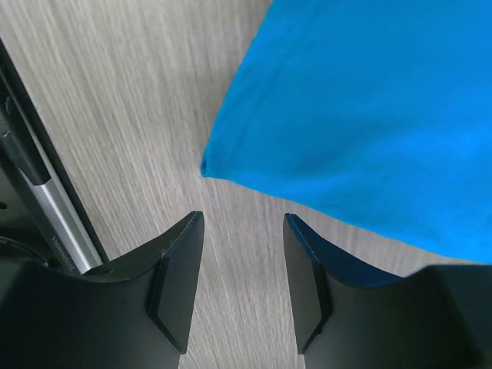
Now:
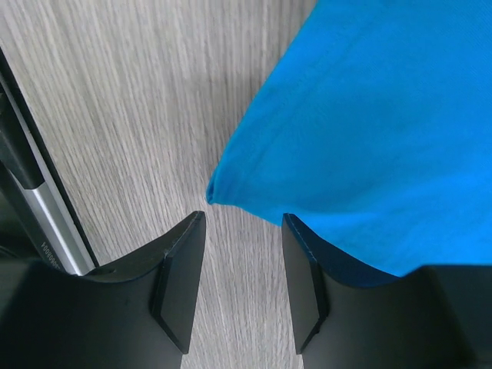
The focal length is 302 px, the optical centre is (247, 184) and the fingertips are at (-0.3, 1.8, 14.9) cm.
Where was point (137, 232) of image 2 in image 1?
[140, 217]
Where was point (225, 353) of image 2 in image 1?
[233, 333]
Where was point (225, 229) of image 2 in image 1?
[220, 204]
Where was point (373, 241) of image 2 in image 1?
[360, 196]
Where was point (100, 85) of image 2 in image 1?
[98, 80]
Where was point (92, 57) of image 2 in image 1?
[90, 55]
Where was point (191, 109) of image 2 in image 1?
[180, 94]
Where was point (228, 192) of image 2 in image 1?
[219, 166]
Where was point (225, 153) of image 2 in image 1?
[213, 130]
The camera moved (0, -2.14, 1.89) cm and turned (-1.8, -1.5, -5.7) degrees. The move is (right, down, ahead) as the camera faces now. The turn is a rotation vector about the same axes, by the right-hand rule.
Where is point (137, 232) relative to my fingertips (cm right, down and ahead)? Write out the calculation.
Match in image 1: (140, 217)
Lens distortion: small
Without the rotation = (140, 217) rotated by (1.8, 1.5, 5.7) degrees = (147, 197)
Parallax in y = 197 - 232 = -35 px
Pixels from centre = 197 - 184 = 13 px
Depth = (focal length × move down - pixels from centre × move ahead) / parallax = (302 × (-2.14) - 13 × 1.89) / (-35) = (-646.28 - 24.57) / (-35) = -670.85 / (-35) = 19.2 cm
Right of the camera = (x - centre x) × depth / focal length = (137 - 247) × 19.2 / 302 = -7.0 cm
Down from the camera = (y - centre y) × depth / focal length = (232 - 184) × 19.2 / 302 = 3.1 cm
Offset = (right, down, depth) - fingertips = (-7.0, 3.1, 19.2) - (-0.3, 1.8, 14.9) = (-6.7, 1.3, 4.3) cm
Is that point where the fingertips would close? no
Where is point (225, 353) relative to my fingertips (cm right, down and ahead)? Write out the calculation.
Match in image 1: (233, 333)
Lens distortion: small
Without the rotation = (233, 333) rotated by (1.8, 1.5, 5.7) degrees = (227, 319)
Parallax in y = 319 - 353 = -34 px
Pixels from centre = 319 - 184 = 135 px
Depth = (focal length × move down - pixels from centre × move ahead) / parallax = (302 × (-2.14) - 135 × 1.89) / (-34) = (-646.28 - 255.15) / (-34) = -901.43 / (-34) = 26.5 cm
Right of the camera ≈ -1.9 cm
Down from the camera ≈ 15.0 cm
Offset = (right, down, depth) - fingertips = (-1.9, 15.0, 26.5) - (-0.3, 1.8, 14.9) = (-1.6, 13.2, 11.6) cm
Is that point where the fingertips would close? no
